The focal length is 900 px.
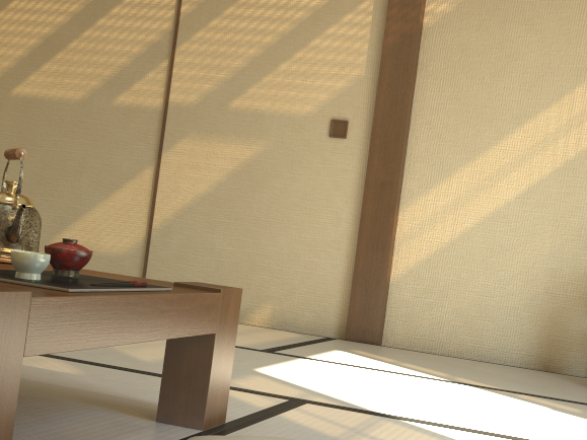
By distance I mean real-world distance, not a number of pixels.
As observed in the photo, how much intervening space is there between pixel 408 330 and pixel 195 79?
75.3 inches

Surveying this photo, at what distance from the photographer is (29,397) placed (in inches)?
93.7

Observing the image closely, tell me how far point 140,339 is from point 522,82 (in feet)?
10.9

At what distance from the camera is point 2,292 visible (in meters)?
1.46

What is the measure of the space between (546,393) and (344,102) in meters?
2.10

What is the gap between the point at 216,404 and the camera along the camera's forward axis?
227cm

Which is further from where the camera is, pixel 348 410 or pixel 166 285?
pixel 348 410

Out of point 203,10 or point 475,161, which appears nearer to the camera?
point 475,161

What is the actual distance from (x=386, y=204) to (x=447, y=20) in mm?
1045

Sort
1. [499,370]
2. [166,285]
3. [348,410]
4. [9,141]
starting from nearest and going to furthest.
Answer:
[166,285] → [348,410] → [499,370] → [9,141]

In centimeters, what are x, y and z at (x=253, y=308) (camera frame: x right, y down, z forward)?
(-22, 50, 510)

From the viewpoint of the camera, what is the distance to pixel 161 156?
536 centimetres

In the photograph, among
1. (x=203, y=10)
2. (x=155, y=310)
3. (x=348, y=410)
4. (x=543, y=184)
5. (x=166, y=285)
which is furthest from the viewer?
(x=203, y=10)

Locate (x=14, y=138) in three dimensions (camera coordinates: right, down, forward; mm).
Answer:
(-1711, -501, 5750)

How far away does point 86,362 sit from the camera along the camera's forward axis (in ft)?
10.0

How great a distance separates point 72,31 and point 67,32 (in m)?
0.03

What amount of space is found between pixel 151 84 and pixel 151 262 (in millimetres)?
1052

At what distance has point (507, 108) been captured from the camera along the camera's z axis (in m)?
4.68

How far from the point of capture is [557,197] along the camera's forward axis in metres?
4.56

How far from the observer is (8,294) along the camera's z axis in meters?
1.47

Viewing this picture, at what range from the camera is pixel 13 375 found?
59.3 inches

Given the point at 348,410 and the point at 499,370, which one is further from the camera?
the point at 499,370

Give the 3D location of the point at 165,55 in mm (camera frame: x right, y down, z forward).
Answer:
(-747, -971, 5430)
